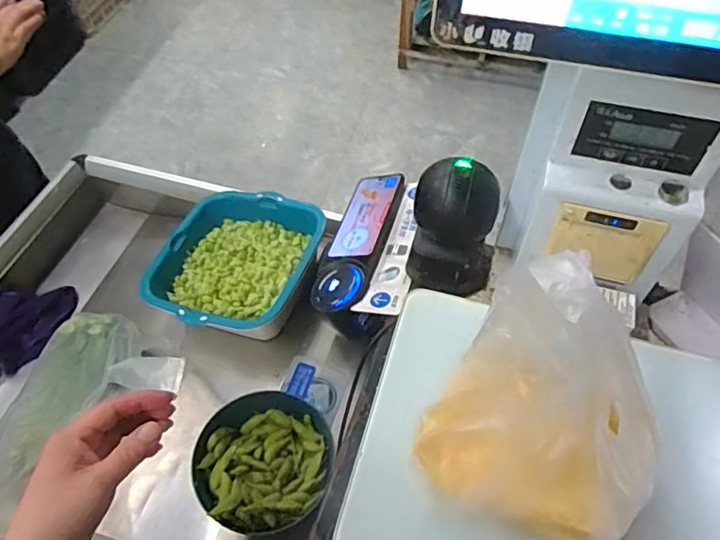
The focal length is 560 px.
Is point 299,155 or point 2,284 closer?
point 2,284

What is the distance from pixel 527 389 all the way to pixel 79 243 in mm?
884

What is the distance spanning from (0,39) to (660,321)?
0.993 metres

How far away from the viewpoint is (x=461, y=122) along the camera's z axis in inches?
97.75

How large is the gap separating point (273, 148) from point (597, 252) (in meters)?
2.041

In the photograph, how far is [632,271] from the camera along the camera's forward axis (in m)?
0.551

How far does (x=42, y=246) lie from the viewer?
92.7 centimetres

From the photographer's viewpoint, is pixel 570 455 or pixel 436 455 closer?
pixel 570 455

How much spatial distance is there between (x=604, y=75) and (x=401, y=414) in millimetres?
332

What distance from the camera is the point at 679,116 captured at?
1.504ft

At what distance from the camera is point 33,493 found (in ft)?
1.217

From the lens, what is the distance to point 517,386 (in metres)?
0.373

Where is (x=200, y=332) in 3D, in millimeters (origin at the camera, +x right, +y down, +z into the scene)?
(-236, 92, 820)

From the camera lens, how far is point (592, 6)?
38.1 cm

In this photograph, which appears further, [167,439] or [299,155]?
[299,155]

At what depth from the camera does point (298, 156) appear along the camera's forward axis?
7.575 ft

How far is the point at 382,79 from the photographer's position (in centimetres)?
258.6

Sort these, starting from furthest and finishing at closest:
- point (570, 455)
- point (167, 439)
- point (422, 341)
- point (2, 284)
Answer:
point (2, 284), point (167, 439), point (422, 341), point (570, 455)

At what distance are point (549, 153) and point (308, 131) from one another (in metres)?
2.016

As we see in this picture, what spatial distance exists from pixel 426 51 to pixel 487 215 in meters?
2.371

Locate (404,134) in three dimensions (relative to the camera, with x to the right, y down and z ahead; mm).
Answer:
(193, -589, 2416)

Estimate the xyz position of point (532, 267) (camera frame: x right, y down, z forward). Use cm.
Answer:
(9.1, -0.1, 29.4)

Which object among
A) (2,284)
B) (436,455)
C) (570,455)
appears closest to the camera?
(570,455)
